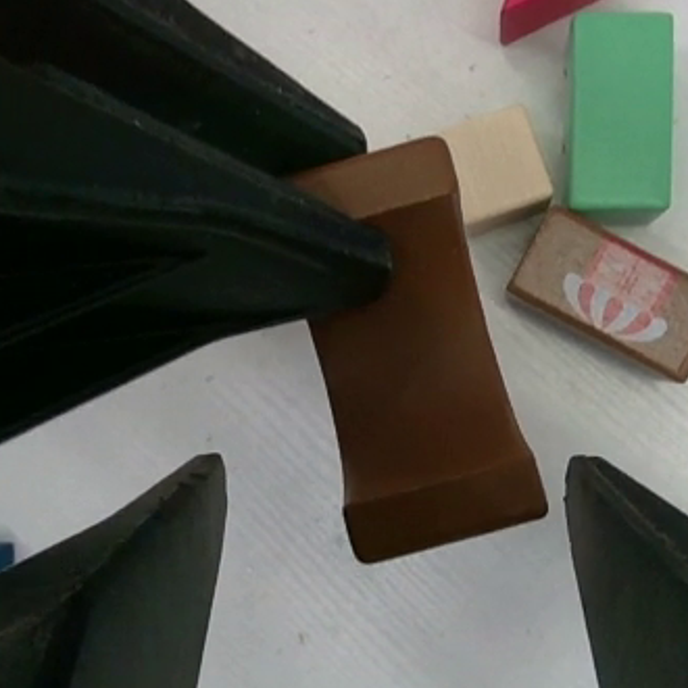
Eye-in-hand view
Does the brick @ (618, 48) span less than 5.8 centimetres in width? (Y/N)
Y
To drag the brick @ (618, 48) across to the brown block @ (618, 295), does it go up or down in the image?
down
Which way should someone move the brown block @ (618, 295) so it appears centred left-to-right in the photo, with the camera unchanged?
left
